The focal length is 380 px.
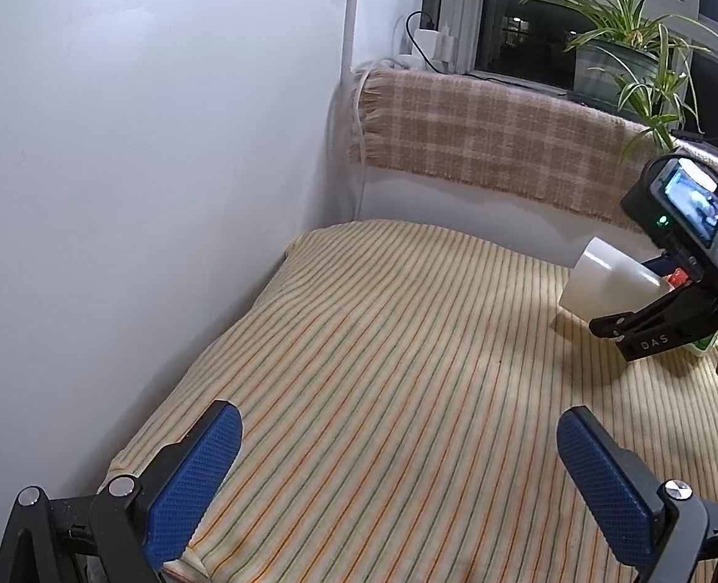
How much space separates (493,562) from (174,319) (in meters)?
0.306

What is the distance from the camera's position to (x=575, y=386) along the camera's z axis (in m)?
0.262

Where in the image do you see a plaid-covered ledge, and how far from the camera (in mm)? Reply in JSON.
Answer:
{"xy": [488, 131], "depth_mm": 414}

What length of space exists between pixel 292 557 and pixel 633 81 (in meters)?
0.491

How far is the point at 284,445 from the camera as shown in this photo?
214 millimetres

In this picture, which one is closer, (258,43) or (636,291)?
(636,291)

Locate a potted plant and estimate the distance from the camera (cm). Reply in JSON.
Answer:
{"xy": [625, 50], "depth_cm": 35.8}

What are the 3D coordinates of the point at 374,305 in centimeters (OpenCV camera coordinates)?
(1.4, 1.2, 33.4)

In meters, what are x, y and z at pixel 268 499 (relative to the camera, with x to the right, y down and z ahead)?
(-0.052, 0.113, 0.184)

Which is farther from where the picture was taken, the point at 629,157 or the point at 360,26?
the point at 360,26

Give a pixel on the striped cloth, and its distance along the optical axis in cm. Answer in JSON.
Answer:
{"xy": [395, 341], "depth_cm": 29.7}

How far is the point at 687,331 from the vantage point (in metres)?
0.170

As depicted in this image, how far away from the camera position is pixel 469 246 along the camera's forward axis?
0.443m

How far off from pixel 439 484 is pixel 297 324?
0.167 m

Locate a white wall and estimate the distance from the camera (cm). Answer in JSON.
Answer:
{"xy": [116, 155], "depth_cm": 21.2}

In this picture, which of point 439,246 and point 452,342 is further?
point 439,246

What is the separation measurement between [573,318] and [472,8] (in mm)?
1053

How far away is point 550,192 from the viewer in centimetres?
42.0

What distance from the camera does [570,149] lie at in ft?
1.254

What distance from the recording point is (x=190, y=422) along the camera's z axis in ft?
0.721

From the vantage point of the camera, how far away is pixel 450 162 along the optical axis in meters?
0.458
